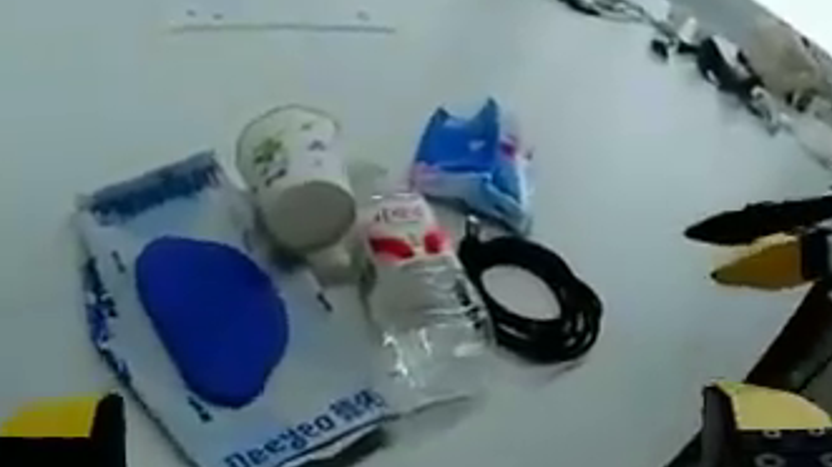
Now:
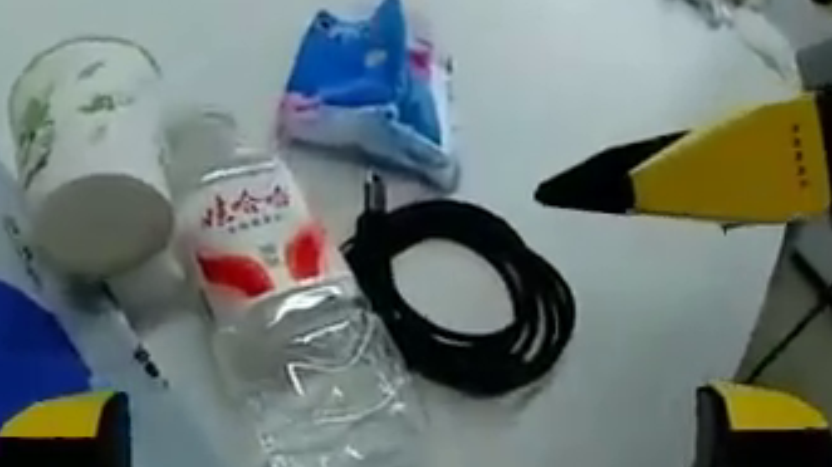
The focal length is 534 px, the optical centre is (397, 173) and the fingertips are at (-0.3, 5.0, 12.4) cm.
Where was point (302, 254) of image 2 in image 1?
[434, 244]
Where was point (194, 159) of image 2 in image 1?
[364, 189]
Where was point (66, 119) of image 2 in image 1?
[297, 150]
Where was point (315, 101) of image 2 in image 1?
[434, 168]
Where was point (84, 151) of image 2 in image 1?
[310, 170]
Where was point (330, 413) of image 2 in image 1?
[439, 349]
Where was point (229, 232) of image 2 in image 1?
[392, 226]
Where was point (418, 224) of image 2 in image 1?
[500, 252]
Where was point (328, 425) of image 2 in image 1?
[436, 356]
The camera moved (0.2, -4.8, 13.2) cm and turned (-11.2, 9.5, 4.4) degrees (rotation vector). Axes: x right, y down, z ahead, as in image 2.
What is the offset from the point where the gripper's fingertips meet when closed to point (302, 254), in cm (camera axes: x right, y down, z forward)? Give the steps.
Match in image 1: (434, 244)
Lens distortion: small
With the camera's turn undone = (434, 244) rotated by (11.2, -9.5, -4.4) degrees = (346, 139)
Parallax in y = 139 - 254 = -115 px
Pixels from centre = 139 - 173 = -34 px
Depth = (focal length · move down - pixels from centre · move ahead) / parallax = (534 · (-4.8) - (-34) · 13.2) / (-115) = (-2563.2 - (-448.8)) / (-115) = -2114.4 / (-115) = 18.4 cm
Right of the camera = (x - centre x) · depth / focal length = (302 - 397) · 18.4 / 534 = -3.3 cm
Down from the camera = (y - centre y) · depth / focal length = (254 - 173) · 18.4 / 534 = 2.8 cm
From the fingertips = (right, down, depth) - fingertips = (-3.3, 2.8, 18.4) - (-0.3, 5.0, 12.4) = (-3.0, -2.2, 6.0) cm
Between the fingers? no
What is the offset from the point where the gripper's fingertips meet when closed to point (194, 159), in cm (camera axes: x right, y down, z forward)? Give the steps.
Match in image 1: (364, 189)
Lens distortion: too large to triangulate
Depth ≈ 20.5 cm
Right of the camera ≈ -8.2 cm
Down from the camera ≈ -0.6 cm
From the fingertips = (right, down, depth) - fingertips = (-8.2, -0.6, 20.5) - (-0.3, 5.0, 12.4) = (-7.9, -5.6, 8.1) cm
Between the fingers? no
